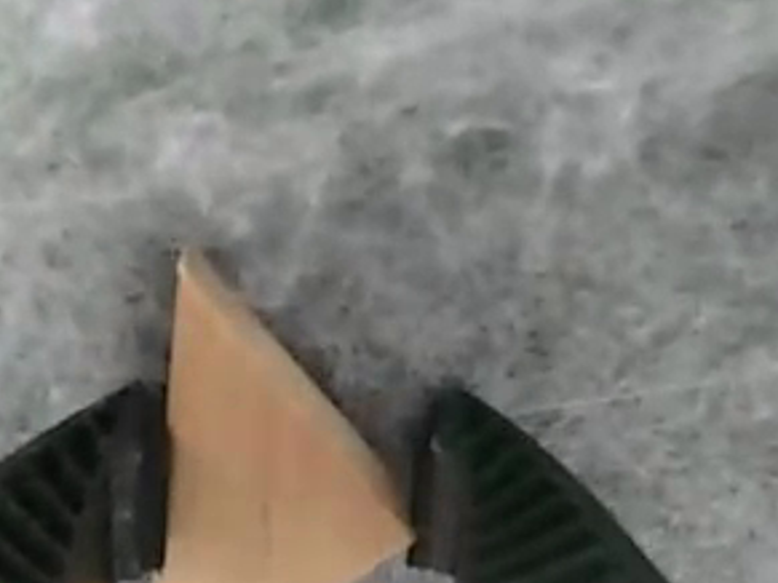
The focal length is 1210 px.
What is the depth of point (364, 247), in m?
0.112
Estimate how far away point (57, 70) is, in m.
0.106
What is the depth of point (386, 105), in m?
0.107
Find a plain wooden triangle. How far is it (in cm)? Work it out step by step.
Location: (247, 493)
Opposite edges: (169, 478), (398, 497)
Size in pixels = √((398 − 169)² + (497 − 478)²) = 230 px
Real size ≈ 2.2 cm
Distance from the camera = focal length × real size ÷ size in pixels = 1210 × 2.2 ÷ 230 = 11.6 cm
